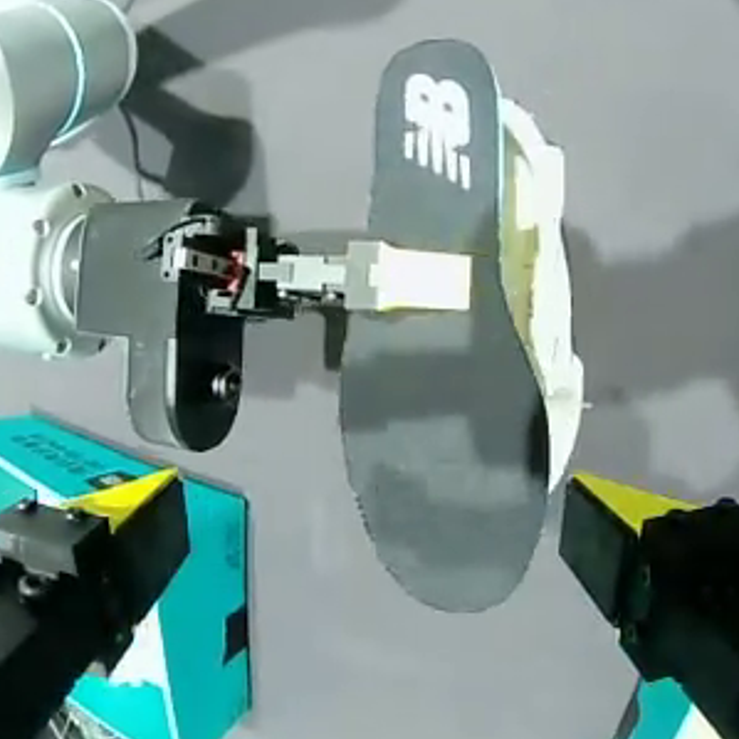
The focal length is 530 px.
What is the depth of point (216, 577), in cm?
41.3
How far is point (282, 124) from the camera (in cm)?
47.9
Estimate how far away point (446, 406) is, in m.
0.211
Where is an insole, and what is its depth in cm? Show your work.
Pixel: (441, 396)
Opposite edges: (347, 341), (511, 318)
Apparent span = √((511 - 347)² + (341 - 318)²) = 166 px
True span ≈ 6.9 cm
Depth = focal length · true span / apparent span = 530 · 6.9 / 166 = 22.0 cm
